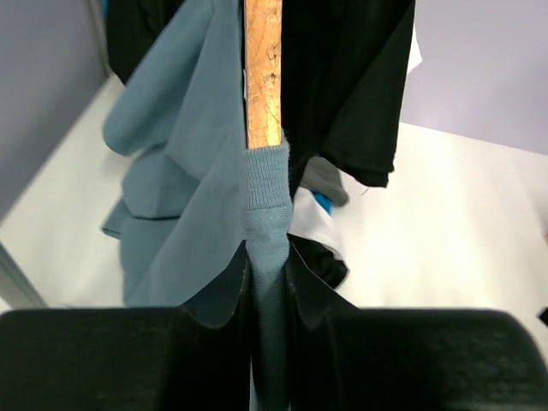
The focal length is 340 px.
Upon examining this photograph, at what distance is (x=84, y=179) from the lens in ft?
1.730

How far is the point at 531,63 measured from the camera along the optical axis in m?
0.639

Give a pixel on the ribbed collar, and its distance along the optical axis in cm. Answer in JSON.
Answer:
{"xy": [267, 193], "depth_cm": 10.3}

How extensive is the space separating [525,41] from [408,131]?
10.01 inches

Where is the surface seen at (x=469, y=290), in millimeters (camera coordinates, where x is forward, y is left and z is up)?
(529, -311, -131)

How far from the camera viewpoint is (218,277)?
0.333 feet

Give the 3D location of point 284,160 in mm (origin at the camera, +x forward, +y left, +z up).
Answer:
(105, -3, 15)

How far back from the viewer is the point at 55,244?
0.455m

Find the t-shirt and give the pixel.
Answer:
[179,205]

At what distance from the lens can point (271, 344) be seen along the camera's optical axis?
0.341 feet

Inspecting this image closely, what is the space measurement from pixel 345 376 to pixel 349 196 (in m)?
0.585

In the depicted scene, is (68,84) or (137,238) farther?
(68,84)

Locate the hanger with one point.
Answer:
(264, 78)

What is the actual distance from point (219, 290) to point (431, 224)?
589 mm

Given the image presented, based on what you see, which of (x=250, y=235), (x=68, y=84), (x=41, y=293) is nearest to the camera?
(x=250, y=235)

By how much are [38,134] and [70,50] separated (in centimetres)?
16.4

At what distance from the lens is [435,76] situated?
67.8 cm

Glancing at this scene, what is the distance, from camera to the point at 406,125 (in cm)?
77.1

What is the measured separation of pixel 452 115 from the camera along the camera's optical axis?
745 mm

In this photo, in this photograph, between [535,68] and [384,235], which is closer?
[384,235]
